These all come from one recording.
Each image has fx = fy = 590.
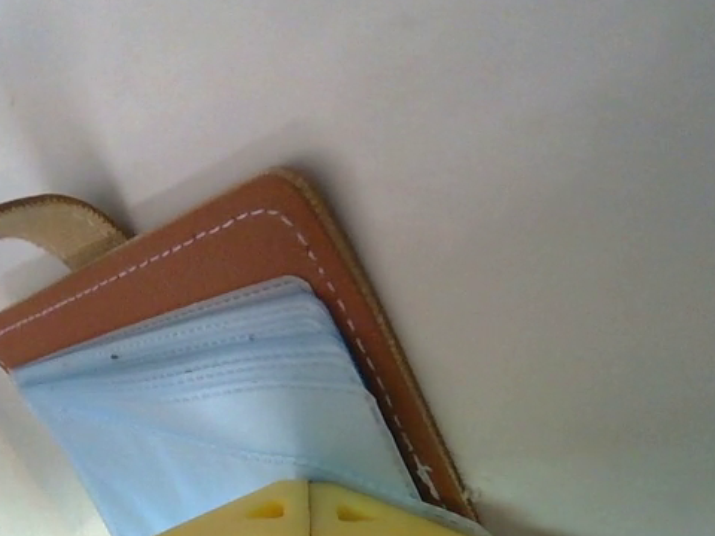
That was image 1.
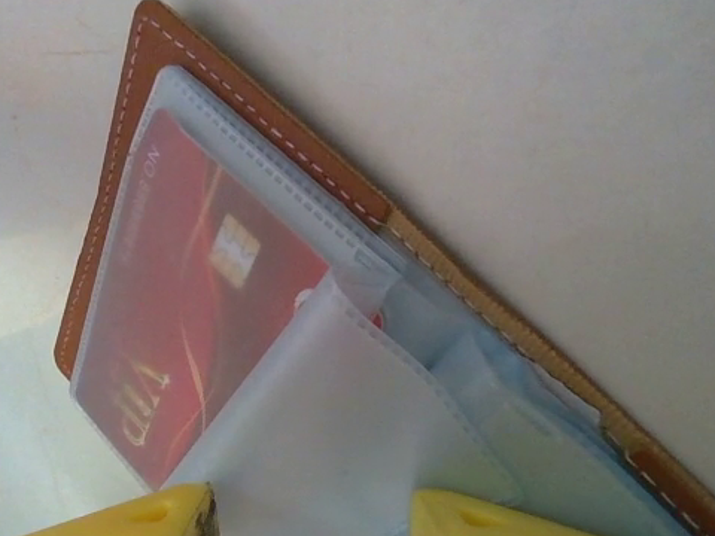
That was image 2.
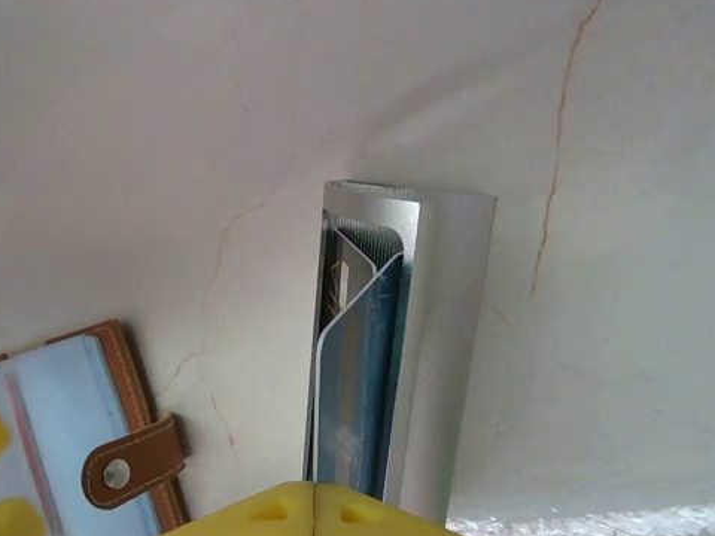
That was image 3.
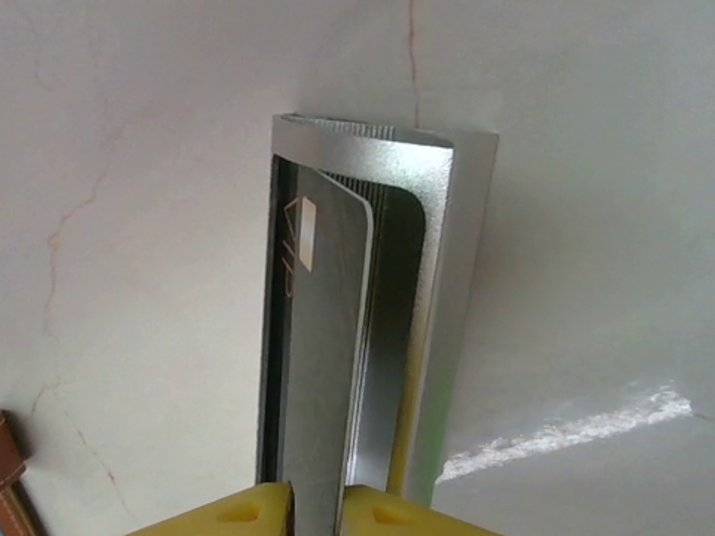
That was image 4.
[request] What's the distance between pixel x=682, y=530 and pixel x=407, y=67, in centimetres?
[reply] 11.2
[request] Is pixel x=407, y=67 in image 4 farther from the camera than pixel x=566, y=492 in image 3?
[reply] no
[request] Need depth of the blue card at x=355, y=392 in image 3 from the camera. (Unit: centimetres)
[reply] 12.8
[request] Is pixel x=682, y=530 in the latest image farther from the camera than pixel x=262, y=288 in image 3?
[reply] no
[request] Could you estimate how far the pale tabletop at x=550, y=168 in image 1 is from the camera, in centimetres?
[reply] 5.7
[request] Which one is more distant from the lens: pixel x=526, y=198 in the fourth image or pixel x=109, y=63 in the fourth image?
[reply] pixel x=109, y=63 in the fourth image
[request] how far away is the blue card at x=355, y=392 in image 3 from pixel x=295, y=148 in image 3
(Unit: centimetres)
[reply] 8.4
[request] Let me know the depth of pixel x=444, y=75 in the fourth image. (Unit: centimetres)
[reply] 11.8
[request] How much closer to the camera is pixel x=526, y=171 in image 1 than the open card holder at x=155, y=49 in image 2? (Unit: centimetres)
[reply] 4.3
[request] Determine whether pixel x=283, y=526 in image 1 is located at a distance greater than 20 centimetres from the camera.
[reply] no
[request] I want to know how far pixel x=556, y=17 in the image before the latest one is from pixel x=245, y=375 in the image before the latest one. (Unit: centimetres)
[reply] 14.2
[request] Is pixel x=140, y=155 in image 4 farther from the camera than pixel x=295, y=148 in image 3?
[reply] no
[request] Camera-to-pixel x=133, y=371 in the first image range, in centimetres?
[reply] 10.1
